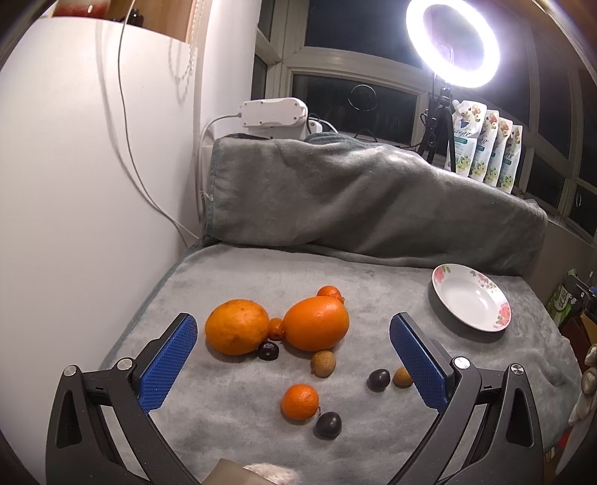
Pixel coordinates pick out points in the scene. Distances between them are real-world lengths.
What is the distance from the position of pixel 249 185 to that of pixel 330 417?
362mm

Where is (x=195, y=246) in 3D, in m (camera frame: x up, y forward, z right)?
(0.003, 0.406, -0.185)

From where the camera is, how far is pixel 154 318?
261 millimetres

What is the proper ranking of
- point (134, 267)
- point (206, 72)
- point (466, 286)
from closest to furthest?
1. point (134, 267)
2. point (206, 72)
3. point (466, 286)

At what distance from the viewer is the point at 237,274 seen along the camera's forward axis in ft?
1.193

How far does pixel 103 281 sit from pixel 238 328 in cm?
17.8

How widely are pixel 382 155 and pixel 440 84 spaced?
0.291m

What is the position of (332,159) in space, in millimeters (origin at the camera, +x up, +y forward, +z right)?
(140, 342, 61)

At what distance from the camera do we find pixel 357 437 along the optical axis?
15.6 centimetres

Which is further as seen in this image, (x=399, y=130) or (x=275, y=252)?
(x=399, y=130)

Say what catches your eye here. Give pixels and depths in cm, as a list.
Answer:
- plate (471, 297): 33.0 cm

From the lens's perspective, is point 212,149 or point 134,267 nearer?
point 134,267

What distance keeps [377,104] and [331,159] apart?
0.916m

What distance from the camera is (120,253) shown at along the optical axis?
9.18 inches

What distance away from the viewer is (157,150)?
27.3 cm

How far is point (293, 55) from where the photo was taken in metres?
0.809

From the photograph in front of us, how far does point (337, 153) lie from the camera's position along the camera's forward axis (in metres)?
0.345

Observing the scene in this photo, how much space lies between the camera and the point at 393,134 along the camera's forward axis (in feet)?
3.326
